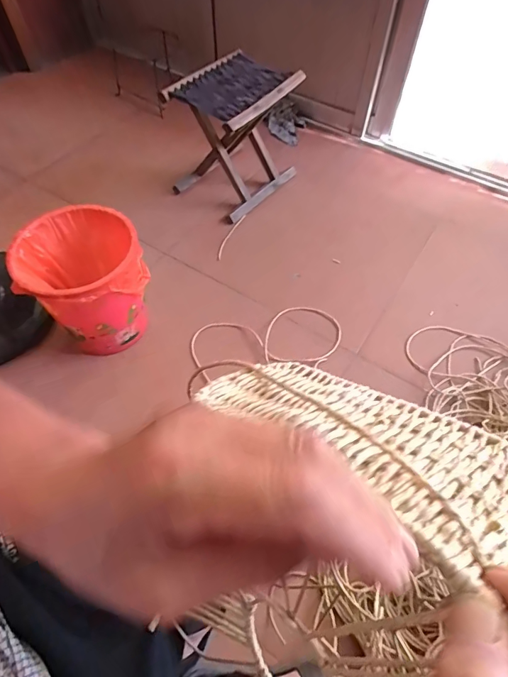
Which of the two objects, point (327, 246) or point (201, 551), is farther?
point (327, 246)

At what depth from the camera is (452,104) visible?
1471mm

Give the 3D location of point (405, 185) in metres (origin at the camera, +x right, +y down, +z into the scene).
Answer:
(0.502, -0.507, 1.376)

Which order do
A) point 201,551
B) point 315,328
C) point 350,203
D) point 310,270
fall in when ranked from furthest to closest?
point 350,203, point 310,270, point 315,328, point 201,551

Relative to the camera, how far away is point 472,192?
1.327 m

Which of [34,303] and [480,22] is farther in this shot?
[480,22]

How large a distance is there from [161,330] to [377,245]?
72.9 centimetres

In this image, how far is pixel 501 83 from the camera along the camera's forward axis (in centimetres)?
144.7

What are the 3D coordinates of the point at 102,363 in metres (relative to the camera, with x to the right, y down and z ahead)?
(-0.377, 0.063, 1.032)

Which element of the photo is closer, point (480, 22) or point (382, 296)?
point (382, 296)

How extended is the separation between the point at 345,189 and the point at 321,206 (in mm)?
127

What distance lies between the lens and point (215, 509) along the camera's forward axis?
0.456 ft

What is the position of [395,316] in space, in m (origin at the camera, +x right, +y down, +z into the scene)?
(0.361, -0.055, 1.059)

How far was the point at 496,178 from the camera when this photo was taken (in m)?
1.377

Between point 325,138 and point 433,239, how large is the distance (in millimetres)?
586

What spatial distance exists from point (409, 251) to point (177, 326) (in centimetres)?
76.1

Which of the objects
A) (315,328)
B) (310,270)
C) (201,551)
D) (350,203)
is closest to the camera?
(201,551)

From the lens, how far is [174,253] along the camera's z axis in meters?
1.153

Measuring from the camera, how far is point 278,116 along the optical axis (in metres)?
1.525

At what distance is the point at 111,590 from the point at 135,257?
74.7cm

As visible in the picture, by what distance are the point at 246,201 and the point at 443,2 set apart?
77.9cm

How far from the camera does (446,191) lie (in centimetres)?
134.9

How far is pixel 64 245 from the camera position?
0.893 meters
